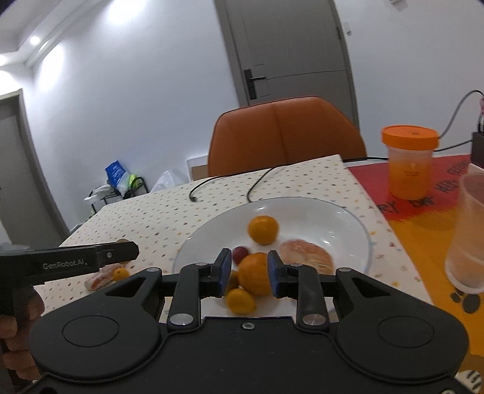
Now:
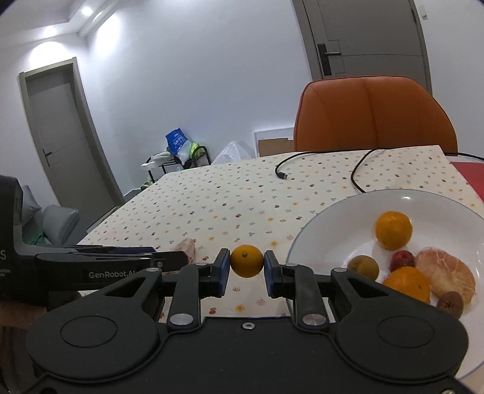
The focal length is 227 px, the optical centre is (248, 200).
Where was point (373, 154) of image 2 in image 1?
[274, 171]
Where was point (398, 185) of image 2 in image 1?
[287, 194]
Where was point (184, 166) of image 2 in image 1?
[123, 197]
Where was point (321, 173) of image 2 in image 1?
[224, 193]
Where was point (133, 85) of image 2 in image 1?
[74, 118]
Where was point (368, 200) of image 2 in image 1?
[245, 210]
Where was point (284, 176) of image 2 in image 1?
[195, 199]
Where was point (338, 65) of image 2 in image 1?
[263, 88]
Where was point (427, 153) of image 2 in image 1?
[325, 163]
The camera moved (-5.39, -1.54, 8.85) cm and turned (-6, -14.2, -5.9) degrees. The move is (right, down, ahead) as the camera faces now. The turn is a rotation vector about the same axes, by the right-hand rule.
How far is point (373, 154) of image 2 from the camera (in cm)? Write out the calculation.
Same point in image 1: (274, 171)
Lens distortion: too large to triangulate
Estimated depth ≈ 39.4 cm
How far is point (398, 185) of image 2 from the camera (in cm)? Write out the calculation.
Same point in image 1: (287, 194)
Lens distortion: too large to triangulate
Estimated depth ≈ 28.4 cm
